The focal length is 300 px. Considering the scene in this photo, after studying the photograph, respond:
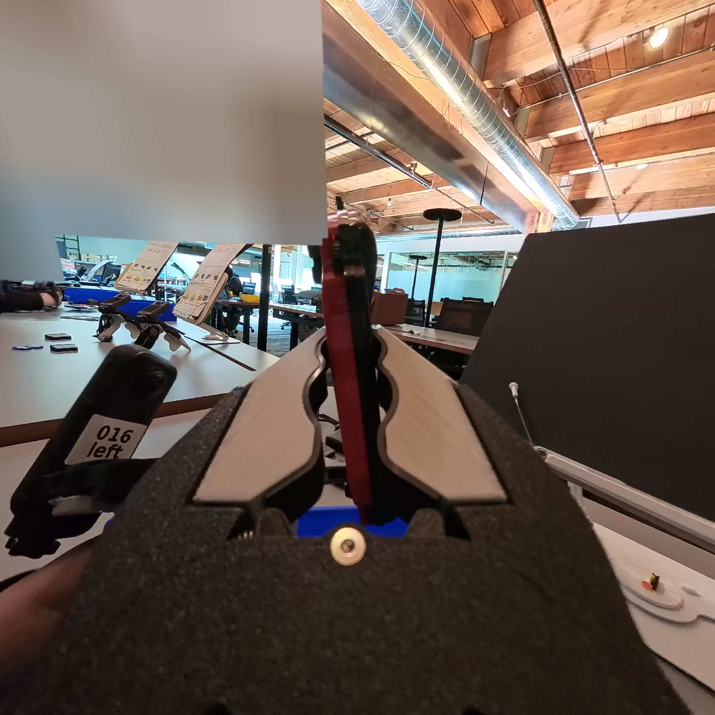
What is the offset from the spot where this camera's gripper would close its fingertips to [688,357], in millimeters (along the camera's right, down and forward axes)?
(309, 15, 127)

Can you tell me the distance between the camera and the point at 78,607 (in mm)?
48

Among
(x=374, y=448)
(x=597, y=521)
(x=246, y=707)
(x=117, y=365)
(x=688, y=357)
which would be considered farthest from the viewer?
(x=597, y=521)

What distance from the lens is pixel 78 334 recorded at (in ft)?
3.787

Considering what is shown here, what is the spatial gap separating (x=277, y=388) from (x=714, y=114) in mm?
6044

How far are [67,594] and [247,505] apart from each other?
0.145 m

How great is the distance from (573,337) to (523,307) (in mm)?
79

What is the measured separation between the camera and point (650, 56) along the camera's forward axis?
2826 millimetres

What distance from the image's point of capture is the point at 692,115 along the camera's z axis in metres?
3.574

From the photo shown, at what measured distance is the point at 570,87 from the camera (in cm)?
258.0

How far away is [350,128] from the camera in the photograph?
4195 mm

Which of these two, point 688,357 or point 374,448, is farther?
point 688,357

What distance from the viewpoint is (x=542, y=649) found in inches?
1.63

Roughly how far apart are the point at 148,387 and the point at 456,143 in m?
4.422

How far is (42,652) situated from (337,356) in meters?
0.169

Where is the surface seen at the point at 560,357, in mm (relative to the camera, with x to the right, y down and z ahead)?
(241, 0, 356)

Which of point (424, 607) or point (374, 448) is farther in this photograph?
point (374, 448)

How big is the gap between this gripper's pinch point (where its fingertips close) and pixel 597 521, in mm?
520

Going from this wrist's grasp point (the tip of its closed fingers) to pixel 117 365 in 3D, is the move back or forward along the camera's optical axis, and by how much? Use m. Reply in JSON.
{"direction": "forward", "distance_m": 0.042}

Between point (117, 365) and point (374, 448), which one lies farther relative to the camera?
point (117, 365)

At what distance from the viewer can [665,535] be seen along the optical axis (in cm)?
42.3

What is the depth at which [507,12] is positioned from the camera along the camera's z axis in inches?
101.90

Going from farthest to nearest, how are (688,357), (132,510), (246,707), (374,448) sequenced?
(688,357) > (374,448) > (132,510) > (246,707)

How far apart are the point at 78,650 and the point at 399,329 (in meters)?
2.331

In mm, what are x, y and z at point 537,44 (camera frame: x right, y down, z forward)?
(1535, -2677, 2562)

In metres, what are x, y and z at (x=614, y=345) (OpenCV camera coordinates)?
(0.277, -0.013, 0.324)

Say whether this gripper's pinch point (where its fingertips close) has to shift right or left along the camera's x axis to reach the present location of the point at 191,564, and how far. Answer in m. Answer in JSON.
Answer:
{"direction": "left", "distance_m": 0.028}
